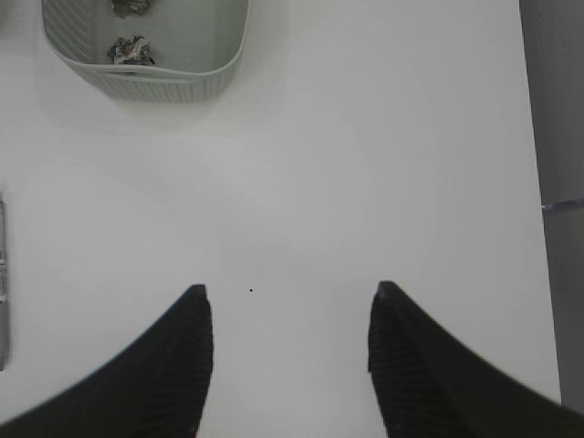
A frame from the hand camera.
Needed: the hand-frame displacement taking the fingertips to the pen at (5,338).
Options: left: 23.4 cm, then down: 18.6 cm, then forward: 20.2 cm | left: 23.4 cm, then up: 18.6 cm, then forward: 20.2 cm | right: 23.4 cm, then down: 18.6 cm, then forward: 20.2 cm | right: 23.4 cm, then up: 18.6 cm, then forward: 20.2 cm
left: 23.4 cm, then down: 18.6 cm, then forward: 20.2 cm
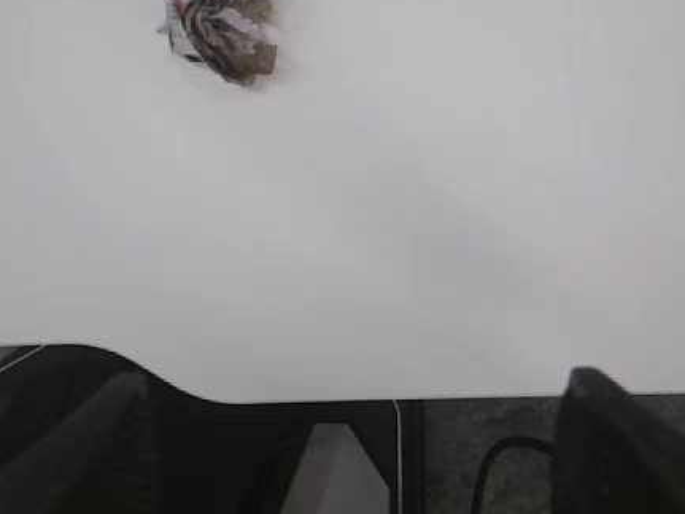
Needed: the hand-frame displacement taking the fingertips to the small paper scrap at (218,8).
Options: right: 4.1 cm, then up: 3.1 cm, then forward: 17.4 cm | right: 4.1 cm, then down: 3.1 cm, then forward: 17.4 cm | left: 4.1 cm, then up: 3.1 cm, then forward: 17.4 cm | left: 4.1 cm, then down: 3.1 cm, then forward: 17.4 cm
left: 4.1 cm, then up: 3.1 cm, then forward: 17.4 cm
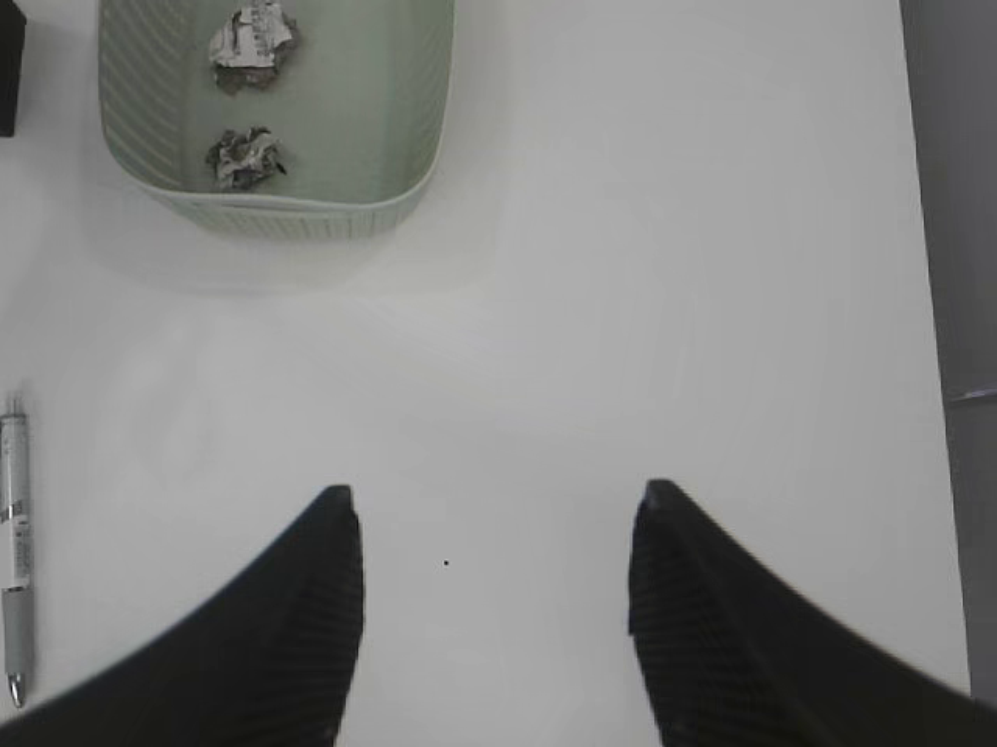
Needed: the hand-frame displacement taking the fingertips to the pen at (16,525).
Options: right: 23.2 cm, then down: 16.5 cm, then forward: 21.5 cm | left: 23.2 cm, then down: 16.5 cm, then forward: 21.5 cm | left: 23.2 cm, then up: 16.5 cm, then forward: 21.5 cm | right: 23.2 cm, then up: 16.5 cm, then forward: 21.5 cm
left: 23.2 cm, then down: 16.5 cm, then forward: 21.5 cm
